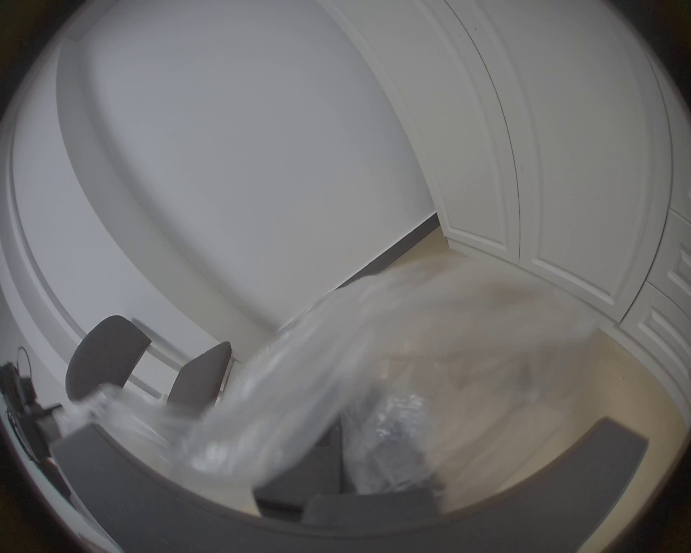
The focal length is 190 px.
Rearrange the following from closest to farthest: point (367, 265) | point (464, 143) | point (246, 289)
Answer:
point (464, 143) → point (246, 289) → point (367, 265)

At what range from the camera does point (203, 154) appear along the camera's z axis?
547mm

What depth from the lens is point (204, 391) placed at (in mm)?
344

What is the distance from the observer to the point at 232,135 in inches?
21.88

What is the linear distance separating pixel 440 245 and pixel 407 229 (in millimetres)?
203

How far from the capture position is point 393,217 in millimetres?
947

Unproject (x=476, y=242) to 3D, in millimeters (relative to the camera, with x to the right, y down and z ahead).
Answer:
(534, -143, 659)

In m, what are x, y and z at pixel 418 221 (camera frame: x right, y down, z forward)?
(0.419, -0.321, 1.006)

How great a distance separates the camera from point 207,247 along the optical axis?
71.1cm

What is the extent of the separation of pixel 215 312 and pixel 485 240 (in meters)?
1.138

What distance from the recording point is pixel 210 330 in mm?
603

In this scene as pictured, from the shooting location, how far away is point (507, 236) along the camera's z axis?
49.6 cm

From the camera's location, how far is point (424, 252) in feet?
3.208

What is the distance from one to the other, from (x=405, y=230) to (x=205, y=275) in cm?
105.8

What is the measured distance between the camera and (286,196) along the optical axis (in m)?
0.742

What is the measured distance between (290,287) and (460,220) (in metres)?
0.843

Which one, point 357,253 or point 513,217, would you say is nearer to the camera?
point 513,217

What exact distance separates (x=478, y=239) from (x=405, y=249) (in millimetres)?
448

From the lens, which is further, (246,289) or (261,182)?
(246,289)

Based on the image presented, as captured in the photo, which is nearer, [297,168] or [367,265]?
[297,168]

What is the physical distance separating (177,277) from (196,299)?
0.378 feet

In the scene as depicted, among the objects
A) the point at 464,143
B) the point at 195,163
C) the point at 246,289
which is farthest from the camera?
the point at 246,289

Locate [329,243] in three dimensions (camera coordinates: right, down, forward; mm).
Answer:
(-81, -164, 897)
